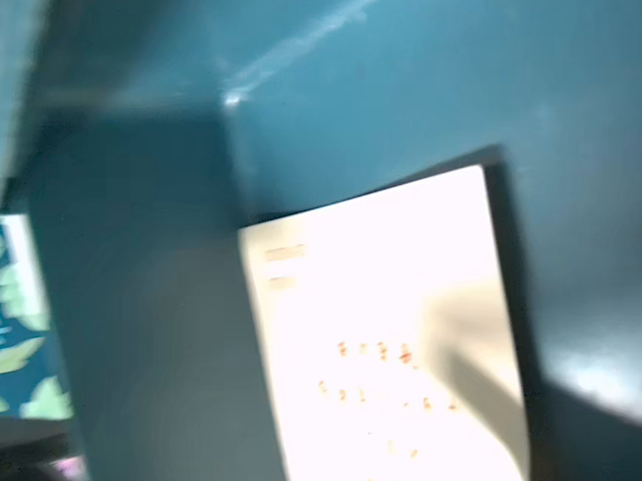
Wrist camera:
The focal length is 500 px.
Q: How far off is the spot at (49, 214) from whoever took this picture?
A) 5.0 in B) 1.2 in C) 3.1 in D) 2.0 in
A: A) 5.0 in
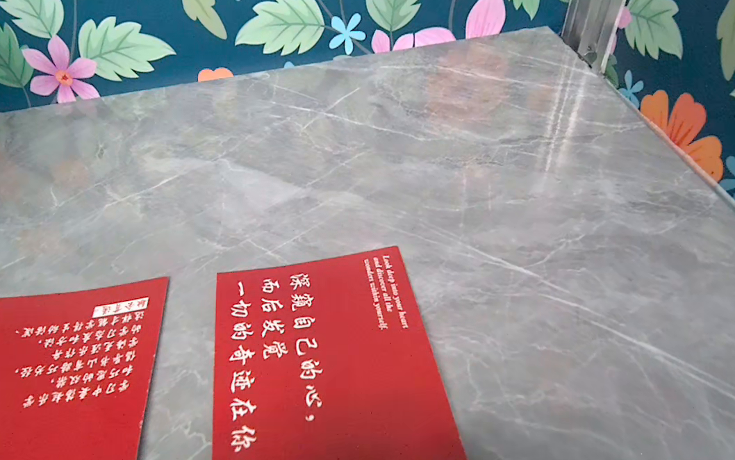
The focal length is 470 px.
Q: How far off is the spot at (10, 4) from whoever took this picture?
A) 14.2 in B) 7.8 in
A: A) 14.2 in
